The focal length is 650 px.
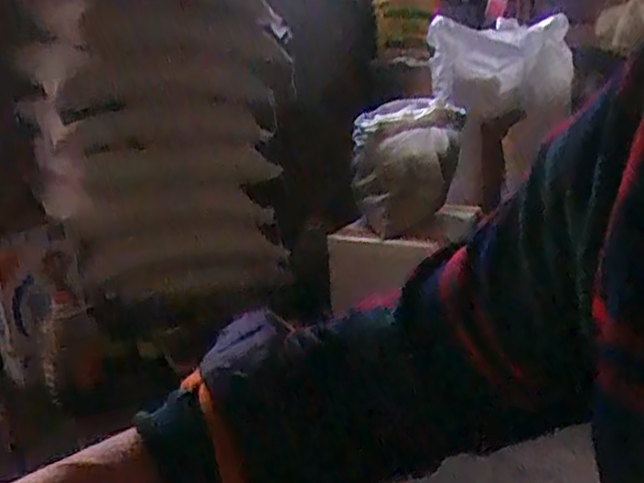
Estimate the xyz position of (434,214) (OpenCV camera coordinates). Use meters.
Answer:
(0.331, -0.080, 1.918)

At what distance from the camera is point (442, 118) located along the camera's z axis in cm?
178.4

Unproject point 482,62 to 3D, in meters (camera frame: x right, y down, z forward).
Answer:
(0.514, -0.572, 2.077)

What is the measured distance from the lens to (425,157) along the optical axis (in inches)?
71.39

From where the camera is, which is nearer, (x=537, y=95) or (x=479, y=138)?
(x=479, y=138)

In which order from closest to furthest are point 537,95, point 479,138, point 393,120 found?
point 393,120 → point 479,138 → point 537,95

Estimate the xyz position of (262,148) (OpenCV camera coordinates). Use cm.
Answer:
(-17.8, -27.6, 192.9)

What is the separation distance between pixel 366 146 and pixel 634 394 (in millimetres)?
1651

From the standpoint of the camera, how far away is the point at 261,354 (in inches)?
14.21

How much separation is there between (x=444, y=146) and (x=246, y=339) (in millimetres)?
1530

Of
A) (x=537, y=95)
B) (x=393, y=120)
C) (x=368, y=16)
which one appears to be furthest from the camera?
(x=368, y=16)

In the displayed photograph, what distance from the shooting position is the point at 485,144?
80.62 inches

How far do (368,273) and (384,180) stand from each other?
0.27 meters

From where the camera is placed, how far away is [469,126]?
6.435ft

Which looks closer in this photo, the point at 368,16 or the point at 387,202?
the point at 387,202

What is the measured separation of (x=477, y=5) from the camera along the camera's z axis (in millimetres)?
2372

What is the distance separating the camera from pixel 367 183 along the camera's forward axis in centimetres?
184.9

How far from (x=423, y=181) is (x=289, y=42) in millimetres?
652

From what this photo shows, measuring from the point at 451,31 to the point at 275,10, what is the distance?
2.018ft

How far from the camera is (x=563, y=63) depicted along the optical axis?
2378 millimetres

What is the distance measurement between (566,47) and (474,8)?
0.38 meters

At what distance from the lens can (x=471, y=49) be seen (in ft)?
6.90

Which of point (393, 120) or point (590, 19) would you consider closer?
point (393, 120)
